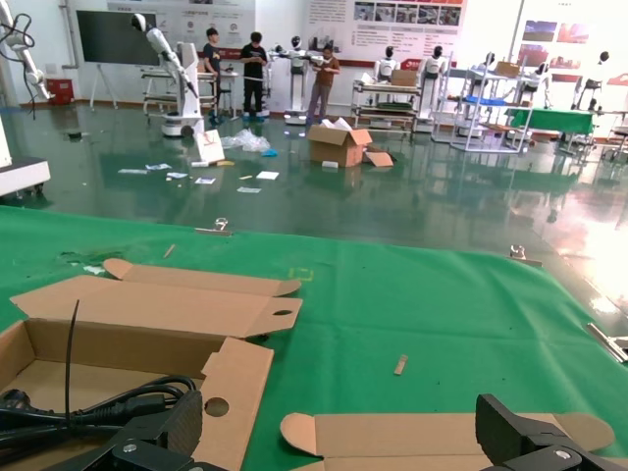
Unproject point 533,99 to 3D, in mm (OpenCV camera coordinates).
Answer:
(2978, -1899, 5219)

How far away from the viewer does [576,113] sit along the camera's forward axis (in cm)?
435.9

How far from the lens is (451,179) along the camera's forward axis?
12.917 ft

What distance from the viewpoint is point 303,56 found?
5.751 meters

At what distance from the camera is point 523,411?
390 mm

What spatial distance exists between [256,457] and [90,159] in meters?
4.455

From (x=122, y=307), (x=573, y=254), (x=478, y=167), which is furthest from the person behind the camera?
(x=478, y=167)

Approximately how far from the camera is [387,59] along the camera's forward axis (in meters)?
5.730

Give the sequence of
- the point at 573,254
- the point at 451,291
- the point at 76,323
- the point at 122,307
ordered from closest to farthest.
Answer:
1. the point at 76,323
2. the point at 122,307
3. the point at 451,291
4. the point at 573,254

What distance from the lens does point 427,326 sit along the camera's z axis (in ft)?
1.716

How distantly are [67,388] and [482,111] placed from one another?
233.72 inches

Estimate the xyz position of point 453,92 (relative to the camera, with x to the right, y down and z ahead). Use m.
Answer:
(1.950, -2.058, 5.412)

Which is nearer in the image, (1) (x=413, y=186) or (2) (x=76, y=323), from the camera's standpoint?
(2) (x=76, y=323)

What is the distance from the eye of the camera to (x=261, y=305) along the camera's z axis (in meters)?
0.505

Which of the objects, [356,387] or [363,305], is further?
[363,305]

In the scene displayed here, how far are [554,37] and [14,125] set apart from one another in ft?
24.159

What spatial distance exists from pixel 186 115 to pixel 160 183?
1880 millimetres

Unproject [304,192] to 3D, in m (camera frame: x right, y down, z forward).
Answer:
(-0.105, -0.414, 3.531)

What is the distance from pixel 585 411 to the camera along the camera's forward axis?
15.45 inches

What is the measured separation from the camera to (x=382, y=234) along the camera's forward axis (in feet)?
9.205

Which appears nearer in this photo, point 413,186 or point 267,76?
point 413,186

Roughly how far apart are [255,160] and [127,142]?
167.5cm

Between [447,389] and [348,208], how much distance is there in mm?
2846
